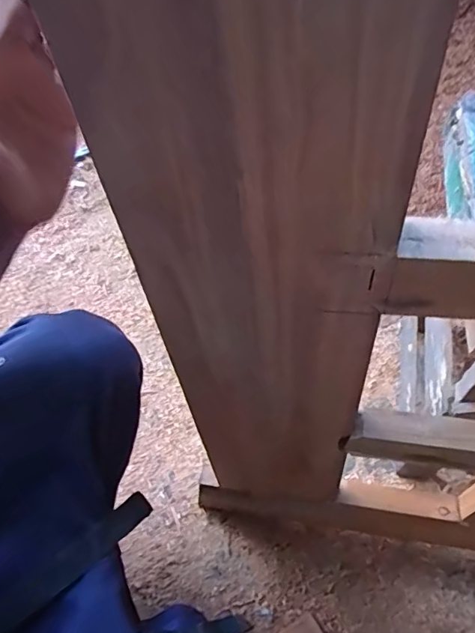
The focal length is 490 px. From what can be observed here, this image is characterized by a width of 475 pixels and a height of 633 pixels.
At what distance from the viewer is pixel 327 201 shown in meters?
0.235

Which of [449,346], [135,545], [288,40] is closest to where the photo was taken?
[288,40]

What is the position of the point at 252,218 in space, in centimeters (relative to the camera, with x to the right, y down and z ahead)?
(0.8, -5.1, 25.7)

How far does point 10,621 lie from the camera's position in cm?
38.4

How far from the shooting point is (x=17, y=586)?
390 mm

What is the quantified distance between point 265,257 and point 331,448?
0.268 meters

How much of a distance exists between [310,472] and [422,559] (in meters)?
0.301

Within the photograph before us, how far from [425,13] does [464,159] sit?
36.2cm

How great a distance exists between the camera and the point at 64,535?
0.401 m

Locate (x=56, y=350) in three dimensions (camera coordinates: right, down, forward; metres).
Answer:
(-0.150, 0.029, 0.408)

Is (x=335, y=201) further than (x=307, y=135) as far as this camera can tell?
Yes

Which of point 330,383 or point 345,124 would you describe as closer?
point 345,124

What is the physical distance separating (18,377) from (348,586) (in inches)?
21.25

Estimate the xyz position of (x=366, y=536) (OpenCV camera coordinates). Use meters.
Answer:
(0.191, 0.325, 0.698)

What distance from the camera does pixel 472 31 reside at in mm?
1017

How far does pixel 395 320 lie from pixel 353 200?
72.8cm

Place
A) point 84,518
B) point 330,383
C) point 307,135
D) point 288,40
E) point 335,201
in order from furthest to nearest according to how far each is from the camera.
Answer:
point 84,518, point 330,383, point 335,201, point 307,135, point 288,40

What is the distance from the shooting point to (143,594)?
65.5cm

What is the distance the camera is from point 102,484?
41.7 cm

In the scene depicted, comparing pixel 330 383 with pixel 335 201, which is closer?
pixel 335 201

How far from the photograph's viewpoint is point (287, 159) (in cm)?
22.0

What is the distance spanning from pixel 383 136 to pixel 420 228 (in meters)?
0.078

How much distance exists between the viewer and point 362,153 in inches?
8.27
